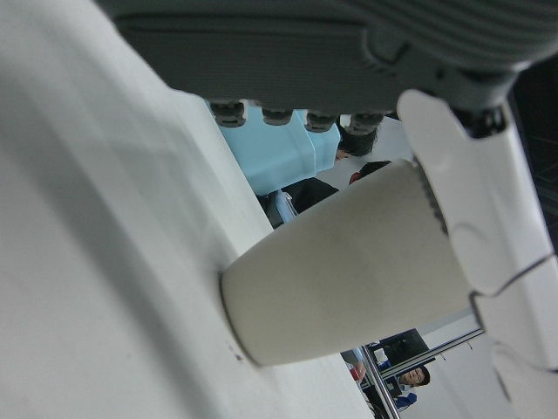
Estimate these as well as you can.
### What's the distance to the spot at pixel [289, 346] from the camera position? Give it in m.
0.18 m

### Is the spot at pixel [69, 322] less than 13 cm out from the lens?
yes

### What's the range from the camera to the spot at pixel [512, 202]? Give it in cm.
8 cm

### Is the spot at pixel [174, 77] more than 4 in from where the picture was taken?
no

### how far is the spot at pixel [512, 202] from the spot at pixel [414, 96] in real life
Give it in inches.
1 in

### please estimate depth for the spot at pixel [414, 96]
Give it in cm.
8 cm

